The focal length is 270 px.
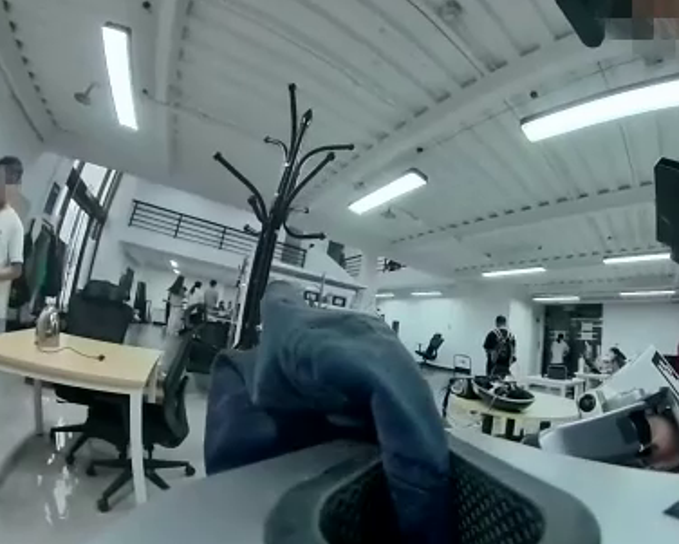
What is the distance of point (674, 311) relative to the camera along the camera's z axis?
94.38 inches

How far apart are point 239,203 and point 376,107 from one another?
10.562ft

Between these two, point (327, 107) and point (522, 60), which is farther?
point (327, 107)

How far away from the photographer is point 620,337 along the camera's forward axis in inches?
125.19

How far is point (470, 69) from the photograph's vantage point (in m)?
1.57

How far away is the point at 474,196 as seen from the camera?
3125 mm

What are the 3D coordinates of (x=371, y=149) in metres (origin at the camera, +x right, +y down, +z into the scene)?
(0.284, -1.289, 2.766)

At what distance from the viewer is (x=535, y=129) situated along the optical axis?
1422 millimetres

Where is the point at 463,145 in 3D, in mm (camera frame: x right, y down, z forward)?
(1124, -1260, 2342)

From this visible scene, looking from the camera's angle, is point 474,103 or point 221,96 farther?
point 221,96

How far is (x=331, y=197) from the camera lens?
379.2cm

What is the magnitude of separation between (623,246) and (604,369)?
2359mm

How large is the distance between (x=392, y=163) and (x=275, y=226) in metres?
2.54

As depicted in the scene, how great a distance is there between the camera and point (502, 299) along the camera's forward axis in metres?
4.32

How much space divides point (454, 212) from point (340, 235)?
2.02 meters

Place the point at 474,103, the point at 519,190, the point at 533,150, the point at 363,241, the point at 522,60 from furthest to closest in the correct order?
the point at 363,241, the point at 519,190, the point at 533,150, the point at 474,103, the point at 522,60

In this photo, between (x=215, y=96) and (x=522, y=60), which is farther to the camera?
(x=215, y=96)

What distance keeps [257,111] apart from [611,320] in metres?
6.31

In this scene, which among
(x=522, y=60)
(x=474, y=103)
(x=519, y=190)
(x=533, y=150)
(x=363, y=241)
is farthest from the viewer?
(x=363, y=241)

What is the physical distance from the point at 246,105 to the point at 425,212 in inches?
104.66

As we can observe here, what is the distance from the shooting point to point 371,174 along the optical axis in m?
3.23

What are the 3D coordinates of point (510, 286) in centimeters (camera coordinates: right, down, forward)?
(305.5, 22.2, 427.2)

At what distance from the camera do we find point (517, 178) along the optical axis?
252.4 centimetres
